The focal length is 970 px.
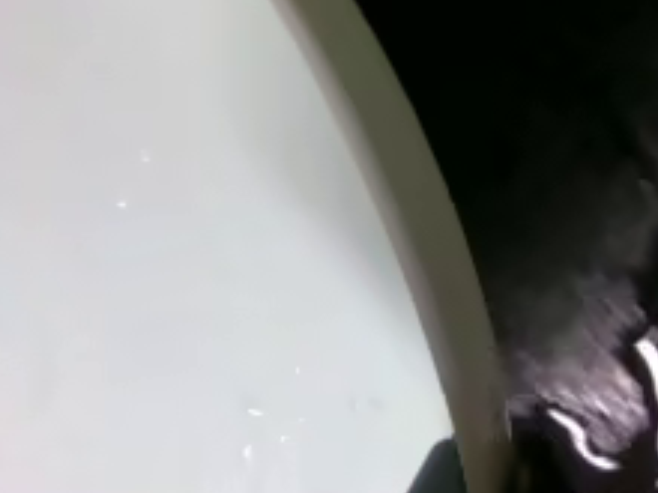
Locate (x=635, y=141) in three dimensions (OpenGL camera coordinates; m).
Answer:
(0.054, 0.018, -0.165)

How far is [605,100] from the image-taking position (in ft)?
0.541

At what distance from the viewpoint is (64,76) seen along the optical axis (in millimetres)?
122

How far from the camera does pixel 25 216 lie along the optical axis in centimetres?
13.3

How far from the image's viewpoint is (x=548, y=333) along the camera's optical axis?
0.186 m

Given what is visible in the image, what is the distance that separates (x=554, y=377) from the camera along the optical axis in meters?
0.189

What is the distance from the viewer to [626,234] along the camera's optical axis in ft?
0.562

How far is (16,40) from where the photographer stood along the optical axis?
12.4cm

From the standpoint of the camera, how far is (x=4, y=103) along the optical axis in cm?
12.9

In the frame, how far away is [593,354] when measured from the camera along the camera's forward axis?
7.20 inches
